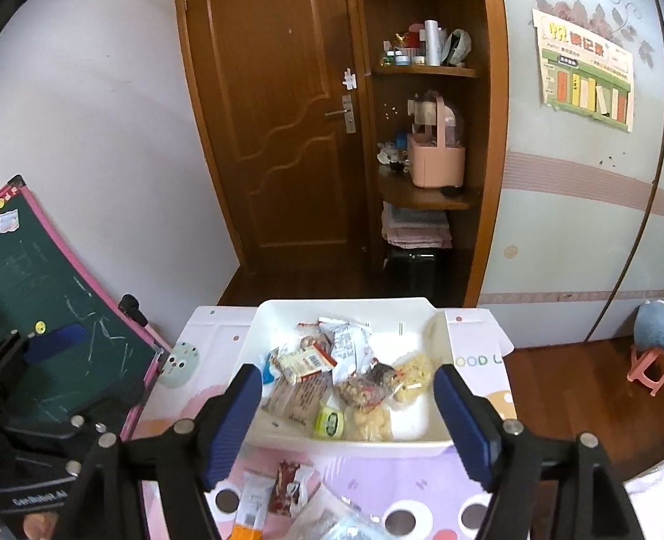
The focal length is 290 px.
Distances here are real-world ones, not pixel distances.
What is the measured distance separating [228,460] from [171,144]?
1.446 meters

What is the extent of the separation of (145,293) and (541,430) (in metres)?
1.733

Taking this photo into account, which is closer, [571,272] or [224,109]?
[571,272]

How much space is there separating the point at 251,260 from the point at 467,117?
150.6 centimetres

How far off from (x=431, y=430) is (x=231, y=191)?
5.123 ft

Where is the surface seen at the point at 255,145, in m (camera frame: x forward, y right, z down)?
(1.372, -0.401, -0.648)

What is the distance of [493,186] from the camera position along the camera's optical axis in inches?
27.51

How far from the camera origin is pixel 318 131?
1.295m

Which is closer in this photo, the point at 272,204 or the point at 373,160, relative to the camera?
the point at 373,160

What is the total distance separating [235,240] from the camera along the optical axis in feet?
5.728

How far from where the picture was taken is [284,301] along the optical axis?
492 mm

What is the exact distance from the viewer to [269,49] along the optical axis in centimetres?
104.8

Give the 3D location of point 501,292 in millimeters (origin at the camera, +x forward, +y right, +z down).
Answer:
(943, 631, 75)

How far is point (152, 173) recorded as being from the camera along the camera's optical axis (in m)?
1.031

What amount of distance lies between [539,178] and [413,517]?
0.884m

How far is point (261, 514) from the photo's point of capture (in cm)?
26.9

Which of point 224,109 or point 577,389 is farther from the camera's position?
point 224,109

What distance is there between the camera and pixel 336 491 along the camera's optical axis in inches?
11.95

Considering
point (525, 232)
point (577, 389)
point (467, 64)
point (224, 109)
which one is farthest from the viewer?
point (224, 109)

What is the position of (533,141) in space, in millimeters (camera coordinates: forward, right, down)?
(604, 551, -374)

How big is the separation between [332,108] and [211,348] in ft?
3.813

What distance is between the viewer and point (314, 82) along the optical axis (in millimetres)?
1141

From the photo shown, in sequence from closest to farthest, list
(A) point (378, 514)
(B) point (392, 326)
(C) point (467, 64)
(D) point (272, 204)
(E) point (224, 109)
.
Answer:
(A) point (378, 514)
(B) point (392, 326)
(C) point (467, 64)
(E) point (224, 109)
(D) point (272, 204)
